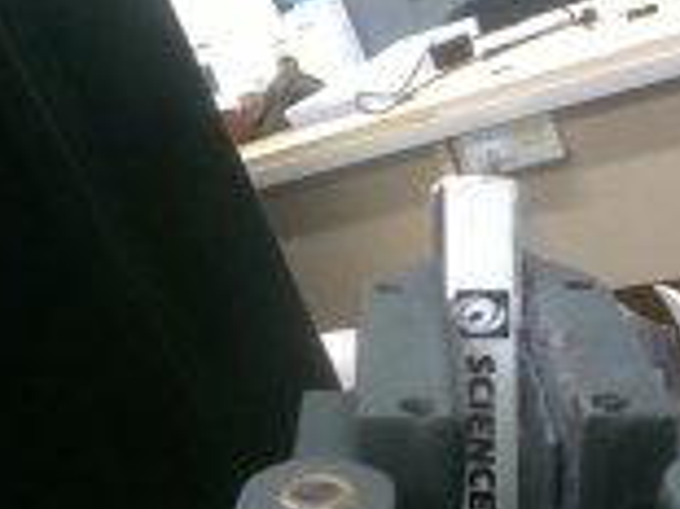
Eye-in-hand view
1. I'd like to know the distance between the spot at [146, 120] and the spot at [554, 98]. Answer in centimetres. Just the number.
65
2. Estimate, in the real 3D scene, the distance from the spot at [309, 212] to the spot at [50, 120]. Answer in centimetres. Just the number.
58
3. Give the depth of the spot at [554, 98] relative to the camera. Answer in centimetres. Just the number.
154
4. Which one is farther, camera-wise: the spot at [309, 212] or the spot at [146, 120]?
spot at [309, 212]
